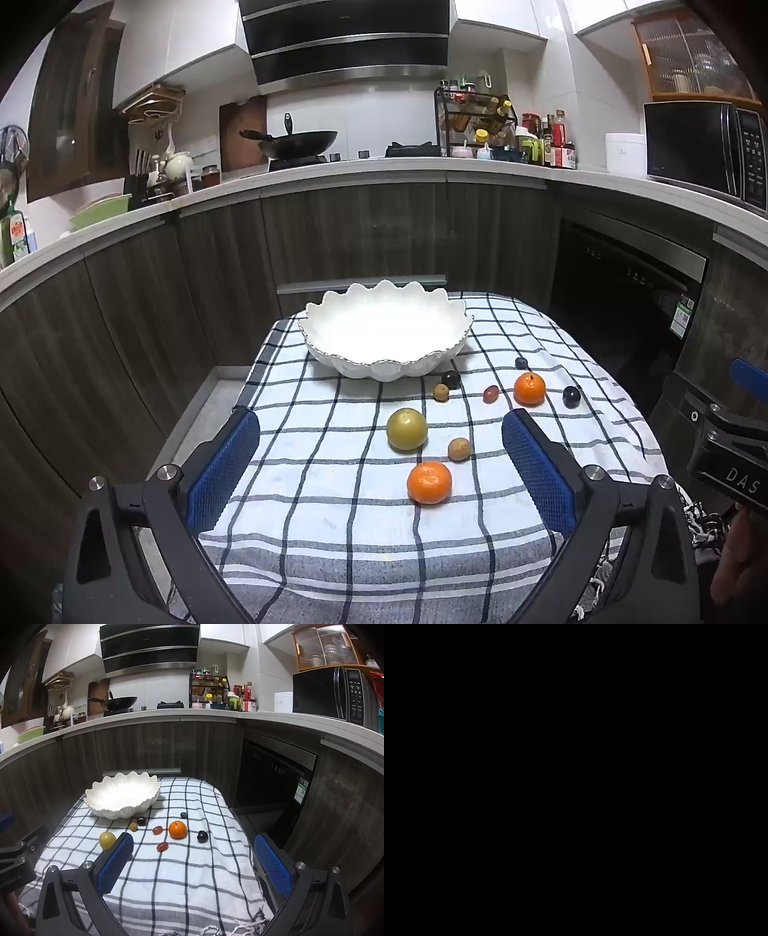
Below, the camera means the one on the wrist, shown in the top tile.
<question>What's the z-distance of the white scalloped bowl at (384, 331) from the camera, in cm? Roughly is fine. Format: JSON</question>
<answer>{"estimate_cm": 55}</answer>
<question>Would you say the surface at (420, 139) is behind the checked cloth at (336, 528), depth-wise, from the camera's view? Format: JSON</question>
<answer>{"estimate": true}</answer>
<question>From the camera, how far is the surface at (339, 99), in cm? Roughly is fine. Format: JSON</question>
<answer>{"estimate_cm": 110}</answer>
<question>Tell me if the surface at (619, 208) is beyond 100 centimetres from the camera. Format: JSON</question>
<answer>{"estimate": false}</answer>
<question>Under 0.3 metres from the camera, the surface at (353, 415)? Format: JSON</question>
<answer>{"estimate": false}</answer>
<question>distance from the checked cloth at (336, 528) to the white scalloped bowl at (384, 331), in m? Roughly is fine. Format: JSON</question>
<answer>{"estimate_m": 0.37}</answer>
